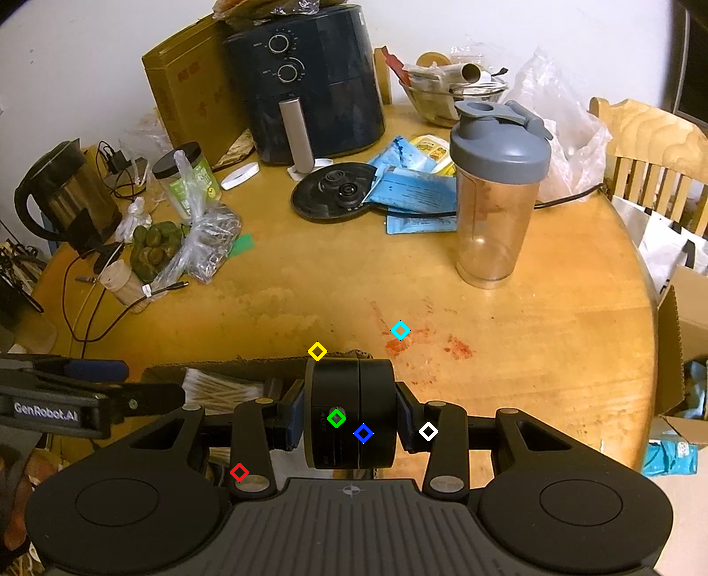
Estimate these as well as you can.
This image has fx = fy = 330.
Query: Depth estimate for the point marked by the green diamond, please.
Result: Approx. 4.5 inches.
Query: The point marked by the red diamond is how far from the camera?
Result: Approx. 2.4 inches.
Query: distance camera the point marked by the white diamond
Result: Approx. 3.6 inches.
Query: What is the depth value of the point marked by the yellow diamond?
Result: Approx. 12.9 inches.
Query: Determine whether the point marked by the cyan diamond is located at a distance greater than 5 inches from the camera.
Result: Yes.
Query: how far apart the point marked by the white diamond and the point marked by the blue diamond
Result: Approx. 1.2 inches.
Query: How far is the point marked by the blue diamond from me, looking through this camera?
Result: Approx. 4.5 inches.
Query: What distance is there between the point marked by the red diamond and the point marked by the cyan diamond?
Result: Approx. 10.3 inches.
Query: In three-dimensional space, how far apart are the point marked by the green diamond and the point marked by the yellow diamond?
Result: Approx. 8.5 inches.
